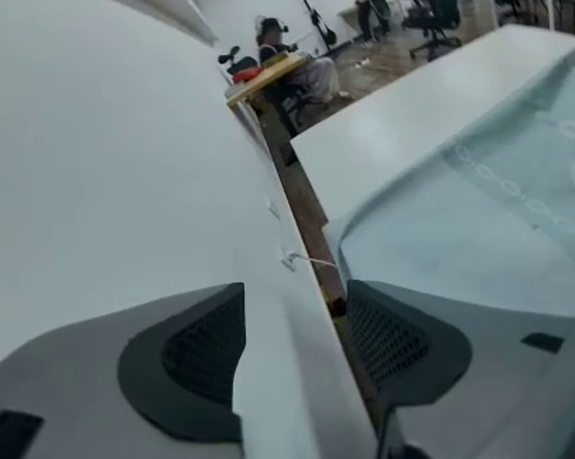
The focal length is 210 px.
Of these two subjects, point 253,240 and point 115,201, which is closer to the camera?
point 115,201

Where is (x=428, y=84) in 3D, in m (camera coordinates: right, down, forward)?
(0.244, -0.237, 0.260)

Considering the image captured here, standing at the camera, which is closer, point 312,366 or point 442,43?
point 312,366

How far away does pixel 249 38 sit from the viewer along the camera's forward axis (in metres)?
3.012

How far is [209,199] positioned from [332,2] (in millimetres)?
5156

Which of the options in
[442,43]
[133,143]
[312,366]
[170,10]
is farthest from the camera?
[442,43]

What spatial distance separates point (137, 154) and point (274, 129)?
2.393 metres

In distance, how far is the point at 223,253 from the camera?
0.379 m

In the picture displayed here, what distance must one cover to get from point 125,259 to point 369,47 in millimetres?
4297

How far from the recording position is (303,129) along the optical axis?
2041 millimetres

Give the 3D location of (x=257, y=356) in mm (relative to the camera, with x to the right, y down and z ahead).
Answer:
(-46, 201, 322)

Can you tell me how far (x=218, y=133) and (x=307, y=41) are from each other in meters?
4.253

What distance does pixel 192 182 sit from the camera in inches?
15.10

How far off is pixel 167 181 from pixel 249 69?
5.324 ft

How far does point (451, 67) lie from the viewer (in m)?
0.251

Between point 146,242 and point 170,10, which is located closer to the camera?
point 146,242

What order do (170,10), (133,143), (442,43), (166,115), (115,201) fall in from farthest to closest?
(442,43), (170,10), (166,115), (133,143), (115,201)

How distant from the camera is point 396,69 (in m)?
1.813

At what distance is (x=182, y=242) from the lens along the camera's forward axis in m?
0.284

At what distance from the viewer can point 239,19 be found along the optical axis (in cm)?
271.6

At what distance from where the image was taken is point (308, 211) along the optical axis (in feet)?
4.524

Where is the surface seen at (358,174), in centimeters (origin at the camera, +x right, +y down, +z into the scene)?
(9.0, -6.8, 25.2)

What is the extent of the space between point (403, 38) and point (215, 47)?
11.099 ft
